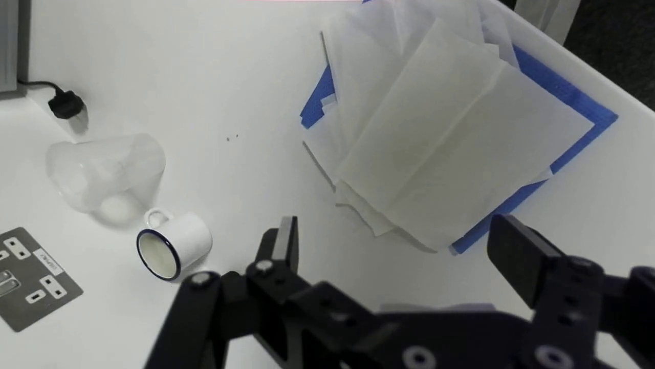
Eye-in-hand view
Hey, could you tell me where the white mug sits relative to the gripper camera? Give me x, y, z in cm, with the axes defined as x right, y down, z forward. (-22.5, 8.9, 53.2)
